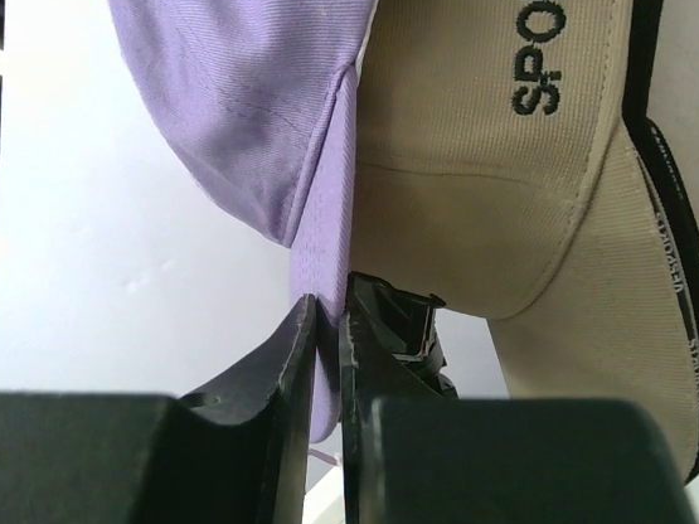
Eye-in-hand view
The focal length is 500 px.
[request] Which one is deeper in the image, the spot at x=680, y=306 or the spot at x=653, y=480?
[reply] the spot at x=680, y=306
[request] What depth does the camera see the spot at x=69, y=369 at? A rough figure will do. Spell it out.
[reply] thirty-two inches
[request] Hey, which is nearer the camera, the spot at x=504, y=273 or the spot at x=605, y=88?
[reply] the spot at x=605, y=88
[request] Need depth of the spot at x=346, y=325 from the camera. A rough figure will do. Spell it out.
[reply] five inches
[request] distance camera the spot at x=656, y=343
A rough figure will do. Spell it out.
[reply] five inches
